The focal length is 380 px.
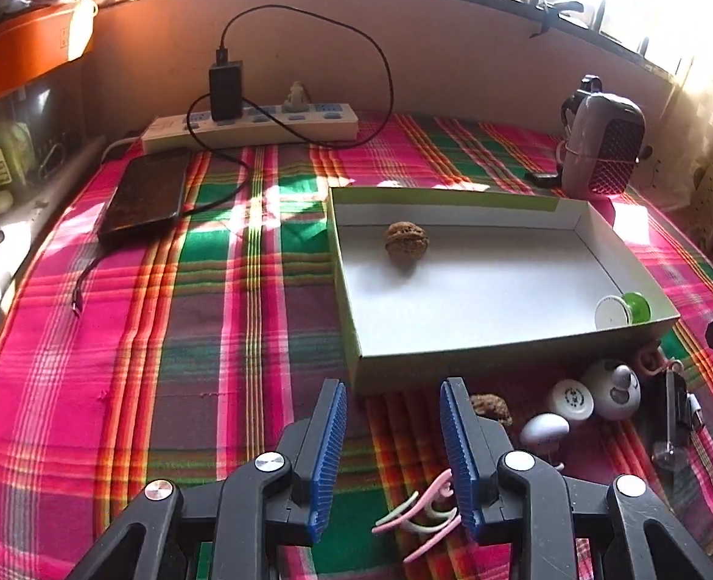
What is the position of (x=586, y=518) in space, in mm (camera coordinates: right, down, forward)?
(47, 48, 57)

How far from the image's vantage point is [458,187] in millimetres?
350

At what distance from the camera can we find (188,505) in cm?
6.8

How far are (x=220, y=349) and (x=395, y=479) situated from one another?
11.6cm

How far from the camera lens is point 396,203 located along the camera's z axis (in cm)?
27.6

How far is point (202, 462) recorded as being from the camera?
6.02 inches

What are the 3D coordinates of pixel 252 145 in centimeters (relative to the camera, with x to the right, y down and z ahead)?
(-12.1, -16.2, 39.4)

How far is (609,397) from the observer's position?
0.17 metres

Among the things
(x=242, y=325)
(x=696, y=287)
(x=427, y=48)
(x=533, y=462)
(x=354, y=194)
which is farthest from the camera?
(x=427, y=48)

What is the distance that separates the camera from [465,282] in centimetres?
25.2

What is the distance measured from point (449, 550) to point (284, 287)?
177mm

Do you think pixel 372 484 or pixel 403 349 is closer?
pixel 372 484

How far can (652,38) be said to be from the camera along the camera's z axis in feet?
1.41

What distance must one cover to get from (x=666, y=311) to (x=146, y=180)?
460mm

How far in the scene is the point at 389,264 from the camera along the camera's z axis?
0.26 m

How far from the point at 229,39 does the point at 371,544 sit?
549 millimetres

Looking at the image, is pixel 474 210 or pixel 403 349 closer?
pixel 403 349
